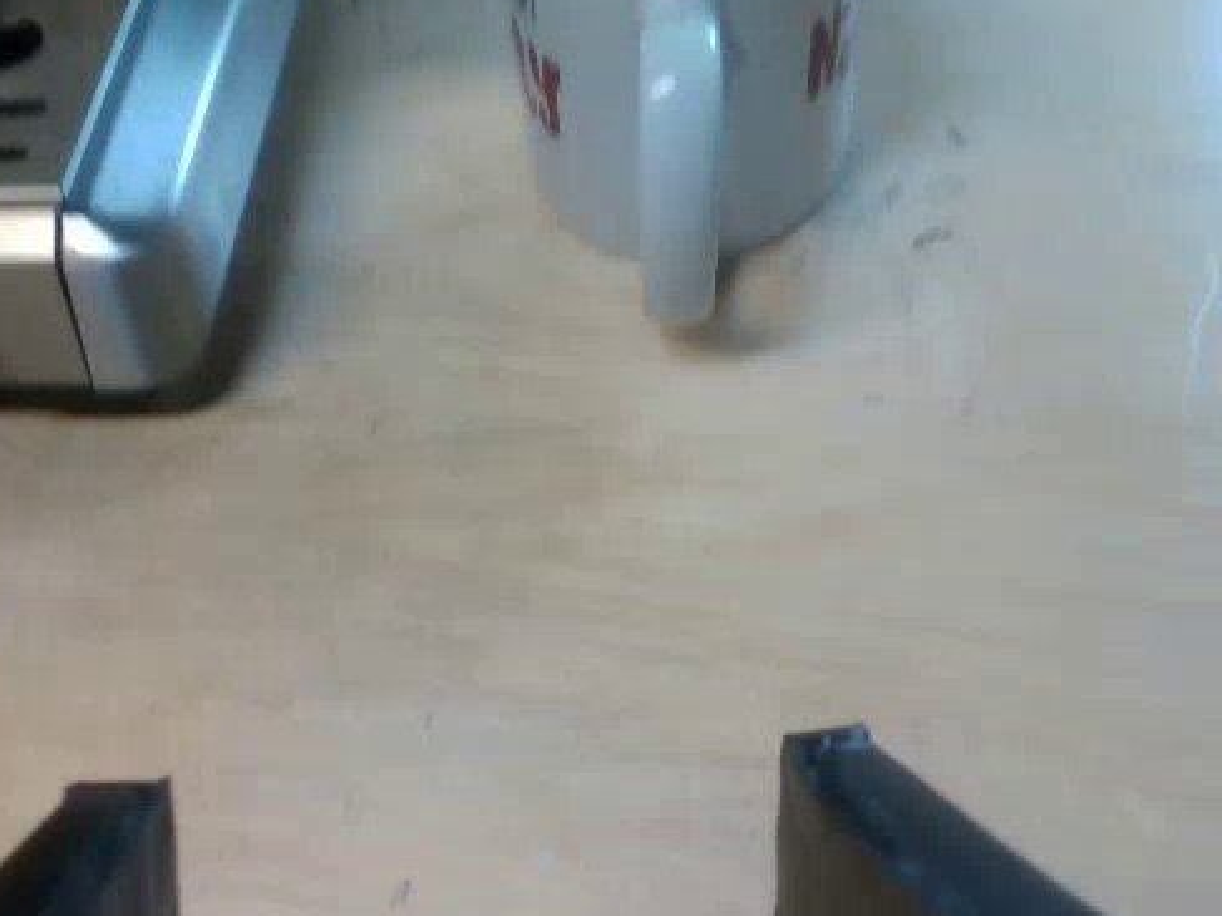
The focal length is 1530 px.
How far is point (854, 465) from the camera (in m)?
0.337
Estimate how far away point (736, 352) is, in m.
0.361
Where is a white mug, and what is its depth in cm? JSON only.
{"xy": [683, 18], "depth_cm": 30.4}
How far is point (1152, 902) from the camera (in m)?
0.274
